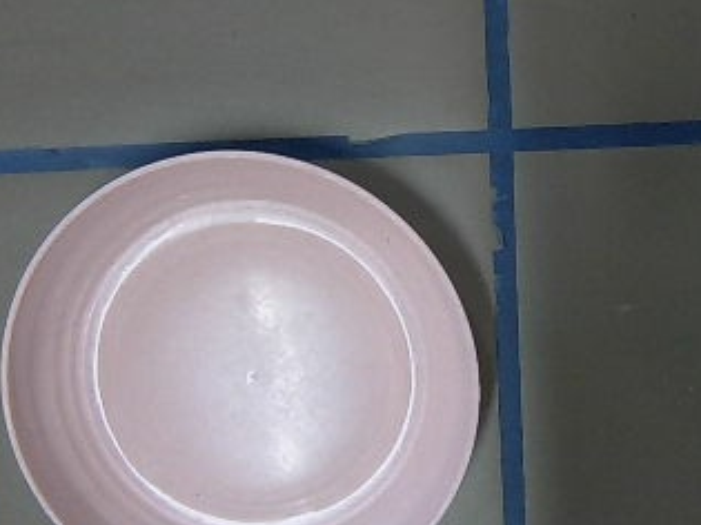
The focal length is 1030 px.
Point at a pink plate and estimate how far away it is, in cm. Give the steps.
Pixel: (243, 372)
Opposite edges: (2, 361), (477, 402)
Apparent size = sqrt((477 - 2)^2 + (402 - 361)^2) = 477 px
Physical size: about 20.3 cm
Distance from the camera = focal length * physical size / apparent size = 1030 * 20.3 / 477 = 43.8 cm
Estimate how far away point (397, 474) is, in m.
0.459
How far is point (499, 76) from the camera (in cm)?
43.7
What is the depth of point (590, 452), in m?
0.462
